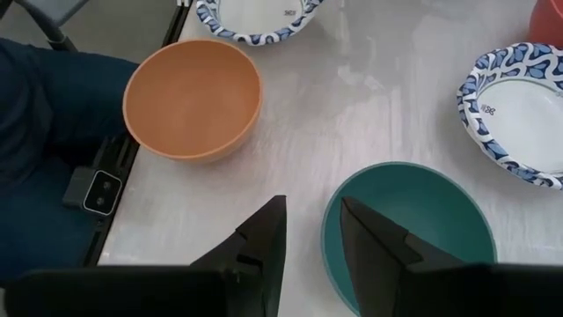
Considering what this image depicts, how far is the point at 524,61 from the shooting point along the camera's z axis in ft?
1.19

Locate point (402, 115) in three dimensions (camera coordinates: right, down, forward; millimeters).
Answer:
(156, -58, 378)

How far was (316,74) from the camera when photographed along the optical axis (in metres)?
0.41

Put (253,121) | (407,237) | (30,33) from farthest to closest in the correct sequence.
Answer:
(30,33), (253,121), (407,237)

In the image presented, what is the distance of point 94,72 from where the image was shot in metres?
0.51

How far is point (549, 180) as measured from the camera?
0.29 meters

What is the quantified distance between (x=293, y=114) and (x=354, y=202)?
11.60 inches

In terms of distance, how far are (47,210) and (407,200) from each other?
1.696ft

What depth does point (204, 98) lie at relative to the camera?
1.223 ft

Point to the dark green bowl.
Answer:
[407,224]

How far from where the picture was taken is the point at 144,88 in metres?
0.34

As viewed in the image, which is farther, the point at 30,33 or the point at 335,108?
the point at 30,33

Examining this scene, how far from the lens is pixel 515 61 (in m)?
0.36

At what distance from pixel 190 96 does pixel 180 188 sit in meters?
0.12

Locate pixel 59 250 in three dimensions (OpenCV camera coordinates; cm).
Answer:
(-33.3, 13.4, 41.8)

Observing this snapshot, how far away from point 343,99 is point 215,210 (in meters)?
0.22

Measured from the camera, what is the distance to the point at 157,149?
1.023 feet
